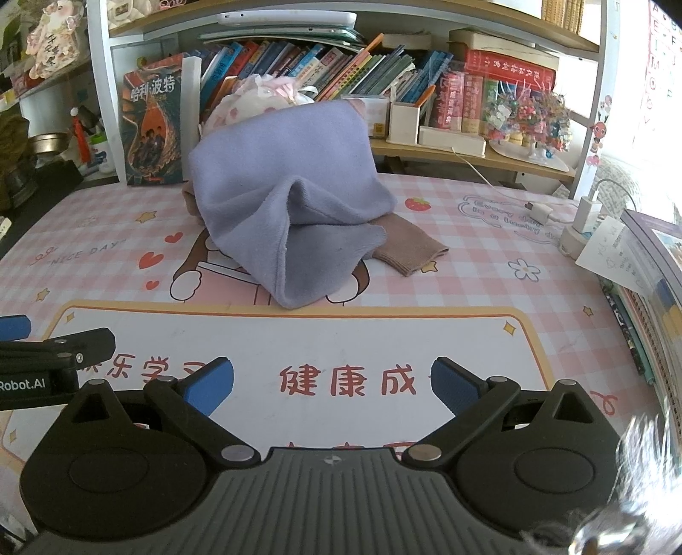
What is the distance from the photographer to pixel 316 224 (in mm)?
329

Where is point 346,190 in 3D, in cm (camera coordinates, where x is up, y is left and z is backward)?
(11.2, -2.0, -36.5)

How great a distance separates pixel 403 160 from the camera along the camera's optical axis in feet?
1.718

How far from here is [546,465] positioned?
0.142 ft

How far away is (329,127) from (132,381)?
0.340 meters

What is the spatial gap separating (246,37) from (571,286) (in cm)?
60.1

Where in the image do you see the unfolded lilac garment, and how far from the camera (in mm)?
[290,200], 300 mm

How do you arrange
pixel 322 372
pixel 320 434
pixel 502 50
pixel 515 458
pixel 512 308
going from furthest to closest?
pixel 502 50, pixel 512 308, pixel 322 372, pixel 320 434, pixel 515 458

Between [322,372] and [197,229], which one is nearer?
[322,372]

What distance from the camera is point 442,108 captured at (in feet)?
1.570

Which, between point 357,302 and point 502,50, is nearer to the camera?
point 357,302

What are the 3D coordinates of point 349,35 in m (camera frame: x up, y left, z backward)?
(0.388, -0.031, -0.384)

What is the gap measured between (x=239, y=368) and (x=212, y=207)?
0.157 meters

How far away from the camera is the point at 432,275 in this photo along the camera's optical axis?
312mm

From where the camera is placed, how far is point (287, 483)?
0.048 m

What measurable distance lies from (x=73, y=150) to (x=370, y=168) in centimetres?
76.1

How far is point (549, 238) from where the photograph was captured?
0.371 metres

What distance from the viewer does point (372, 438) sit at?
7.54 inches
